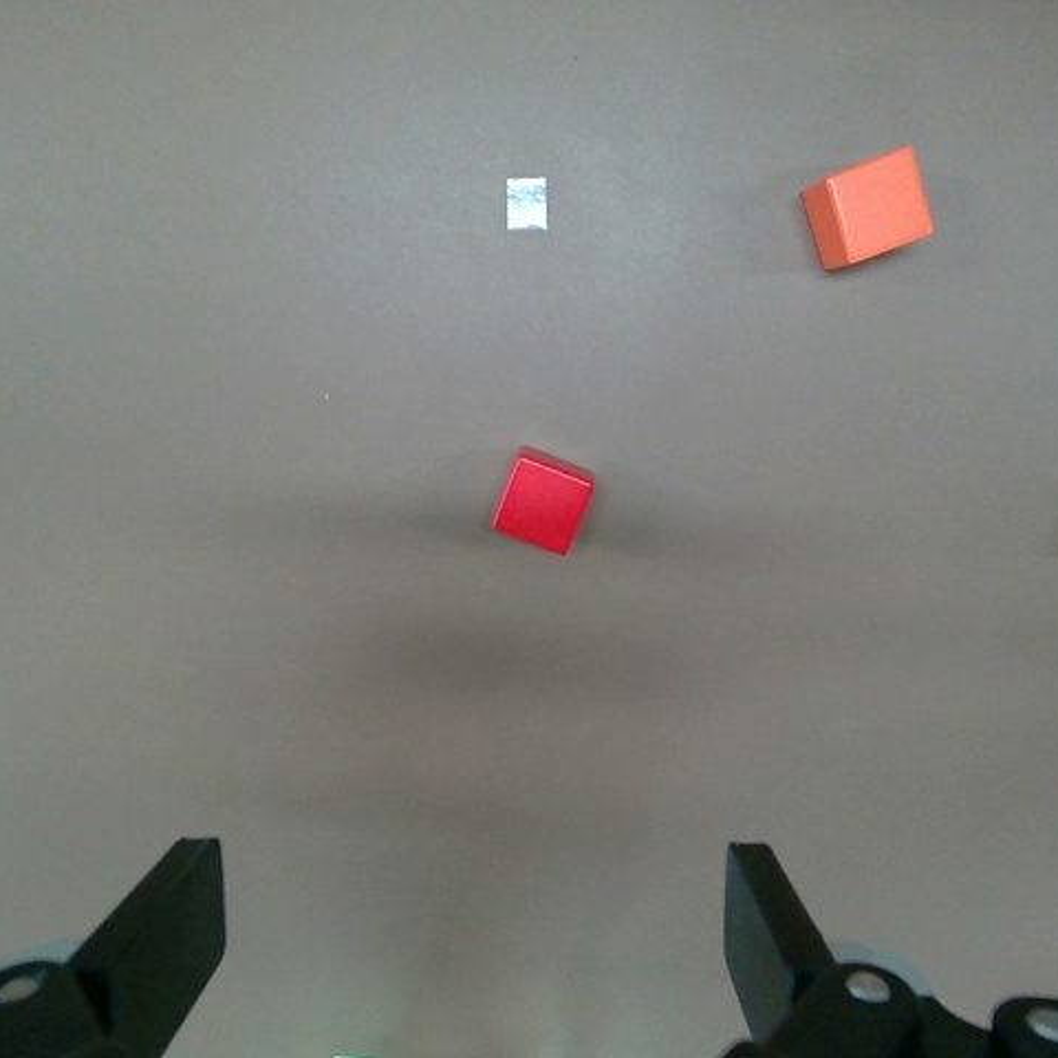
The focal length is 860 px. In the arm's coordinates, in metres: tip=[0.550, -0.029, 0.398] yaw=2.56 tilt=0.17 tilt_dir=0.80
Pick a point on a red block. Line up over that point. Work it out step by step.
Red block: at (547, 497)
Going straight down, the gripper lands at: (532, 492)
Offset right in the image ≈ 0.009 m
Offset up in the image ≈ -0.003 m
Image right, in the arm's axes = (cos(yaw), sin(yaw)) = (cos(2.56), sin(2.56)) = (-0.836, 0.549)
Image up, in the arm's axes = (-sin(yaw), cos(yaw)) = (-0.549, -0.836)
Move = offset right * image right + offset up * image up = 0.009 * (-0.836, 0.549) + (-0.003) * (-0.549, -0.836) = (-0.006, 0.007) m
Goal = tip + move = (0.550, -0.029) + (-0.006, 0.007) = (0.544, -0.022) m
Distance to move = sqrt((-0.006)^2 + 0.007^2) = 0.009 m
Lined up before the move (within 0.02 m)? 0.009 < 0.02, so yes
